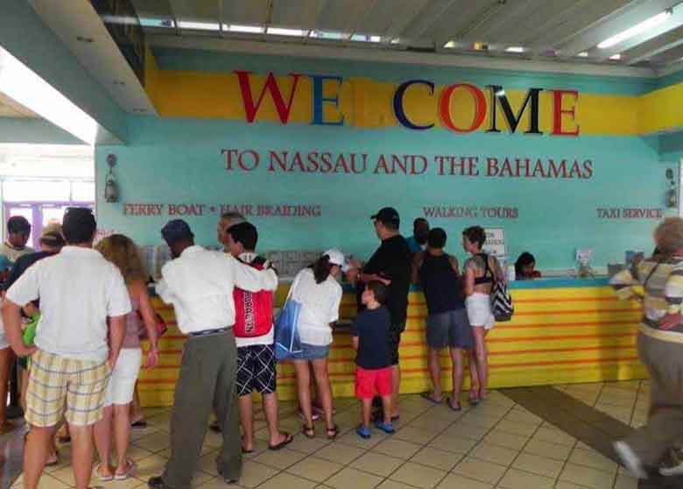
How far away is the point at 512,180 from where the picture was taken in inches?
259

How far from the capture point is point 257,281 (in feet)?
10.0

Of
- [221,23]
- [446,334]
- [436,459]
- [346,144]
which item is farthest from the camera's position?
[346,144]

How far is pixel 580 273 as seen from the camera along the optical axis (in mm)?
6598

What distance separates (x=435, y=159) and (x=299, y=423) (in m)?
3.68

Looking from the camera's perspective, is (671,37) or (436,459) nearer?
(436,459)

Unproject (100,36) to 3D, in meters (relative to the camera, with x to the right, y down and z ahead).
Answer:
(-1.45, -1.25, 3.09)

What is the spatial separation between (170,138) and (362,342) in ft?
11.3

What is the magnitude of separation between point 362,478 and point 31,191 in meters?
9.84

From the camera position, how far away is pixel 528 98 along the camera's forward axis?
6.54 meters

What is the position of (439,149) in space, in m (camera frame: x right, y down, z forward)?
(1.20, -1.17, 6.34)

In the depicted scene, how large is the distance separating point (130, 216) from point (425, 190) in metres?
3.42

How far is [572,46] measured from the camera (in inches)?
230

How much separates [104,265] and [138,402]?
1.92 meters

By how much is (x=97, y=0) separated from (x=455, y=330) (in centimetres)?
338

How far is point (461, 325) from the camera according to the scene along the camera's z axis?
4.24m

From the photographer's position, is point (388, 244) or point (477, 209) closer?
point (388, 244)

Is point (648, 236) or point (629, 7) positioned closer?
point (629, 7)

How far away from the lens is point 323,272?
3.58 meters

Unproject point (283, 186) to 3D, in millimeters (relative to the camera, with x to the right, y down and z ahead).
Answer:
(-676, -676, 5984)

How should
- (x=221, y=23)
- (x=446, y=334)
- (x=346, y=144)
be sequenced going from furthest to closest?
(x=346, y=144) → (x=221, y=23) → (x=446, y=334)

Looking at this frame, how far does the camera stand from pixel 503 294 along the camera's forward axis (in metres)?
4.26

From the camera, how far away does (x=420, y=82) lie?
6.21 metres
